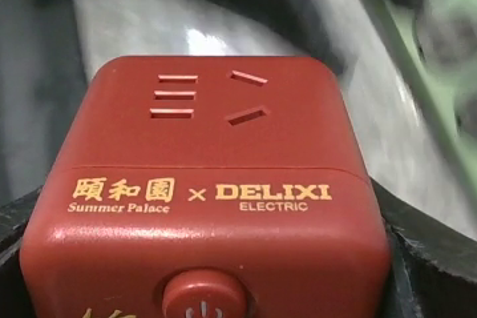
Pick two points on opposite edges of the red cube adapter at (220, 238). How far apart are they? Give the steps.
True size ≈ 5.4 cm
Endpoints: (24, 238), (385, 238)
Size in the image = 385 - 24 = 361 px
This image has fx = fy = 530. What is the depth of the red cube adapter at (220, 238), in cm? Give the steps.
Depth = focal length × true size / size in the image = 530 × 5.4 / 361 = 7.9 cm
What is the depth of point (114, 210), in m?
0.077
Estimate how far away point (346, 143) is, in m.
0.093
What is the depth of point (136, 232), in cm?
7.5
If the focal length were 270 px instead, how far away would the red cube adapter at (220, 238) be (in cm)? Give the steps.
Depth = focal length × true size / size in the image = 270 × 5.4 / 361 = 4.0 cm
